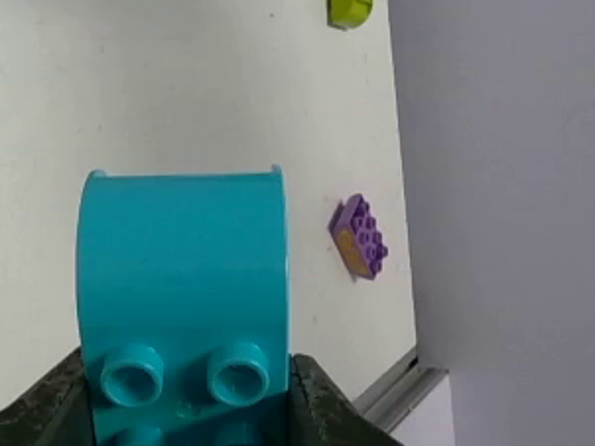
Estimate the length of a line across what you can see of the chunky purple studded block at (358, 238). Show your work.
True size ~ 6.4 cm
Edge pixels: (343, 203), (374, 276)
Size in pixels = sqrt((374 - 343)**2 + (276 - 203)**2) = 79 px
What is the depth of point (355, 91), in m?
0.61
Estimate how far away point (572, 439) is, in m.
0.74
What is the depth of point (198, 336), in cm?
11.9
